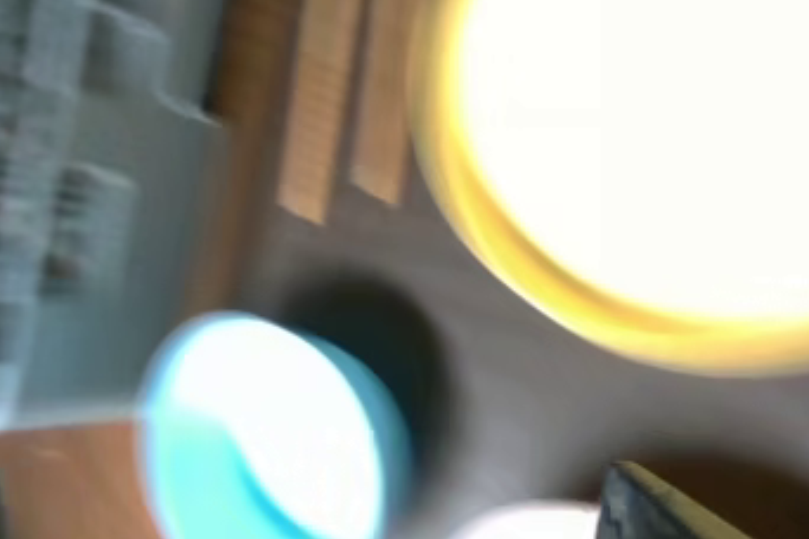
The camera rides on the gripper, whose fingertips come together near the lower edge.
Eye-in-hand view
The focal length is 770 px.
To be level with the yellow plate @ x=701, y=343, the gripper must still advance 145mm.
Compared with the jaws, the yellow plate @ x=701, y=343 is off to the right.
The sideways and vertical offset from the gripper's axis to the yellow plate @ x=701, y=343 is 134mm to the right and 62mm down.
